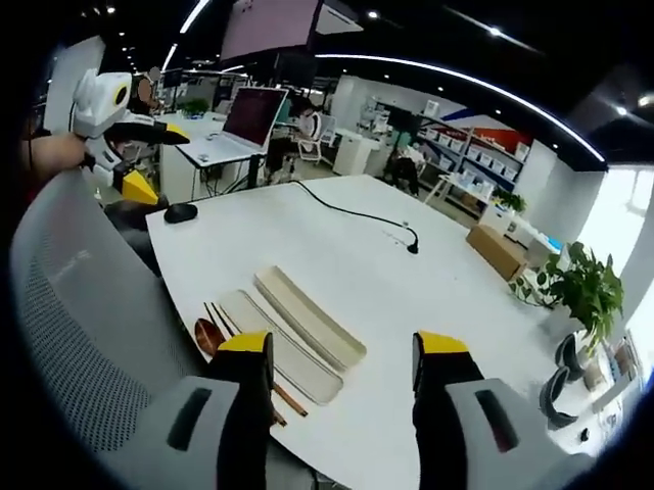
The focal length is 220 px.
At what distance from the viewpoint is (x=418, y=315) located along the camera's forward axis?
1.378ft

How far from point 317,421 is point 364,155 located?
12.404ft

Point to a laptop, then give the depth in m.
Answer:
[233,125], 0.776 m

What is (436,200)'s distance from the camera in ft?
13.13

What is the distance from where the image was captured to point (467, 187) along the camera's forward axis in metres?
2.63

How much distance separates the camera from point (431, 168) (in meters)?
4.51

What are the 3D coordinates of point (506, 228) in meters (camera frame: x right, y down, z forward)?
(2.105, -0.151, 2.063)

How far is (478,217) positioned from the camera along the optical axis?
3679 mm

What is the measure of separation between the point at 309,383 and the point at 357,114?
19.933ft

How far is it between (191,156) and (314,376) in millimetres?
710

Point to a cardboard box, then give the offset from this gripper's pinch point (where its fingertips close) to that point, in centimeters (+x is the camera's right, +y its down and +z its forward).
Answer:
(500, 250), offset (65.5, -1.4, 56.5)

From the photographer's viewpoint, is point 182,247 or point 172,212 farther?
point 172,212

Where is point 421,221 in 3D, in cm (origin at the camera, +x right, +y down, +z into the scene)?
(37.6, -8.5, 89.7)

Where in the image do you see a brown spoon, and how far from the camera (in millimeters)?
[208,334], 257 millimeters

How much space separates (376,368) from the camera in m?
0.30

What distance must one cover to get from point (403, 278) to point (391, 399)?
0.32 metres

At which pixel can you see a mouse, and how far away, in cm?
(181, 212), 46.6 cm

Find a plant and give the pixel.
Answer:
(587, 291)

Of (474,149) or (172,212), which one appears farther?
(474,149)

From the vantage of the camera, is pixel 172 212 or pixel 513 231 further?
pixel 513 231

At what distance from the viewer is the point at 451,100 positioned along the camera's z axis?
406.6 centimetres

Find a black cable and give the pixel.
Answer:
[359, 213]

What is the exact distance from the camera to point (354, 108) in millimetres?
5036
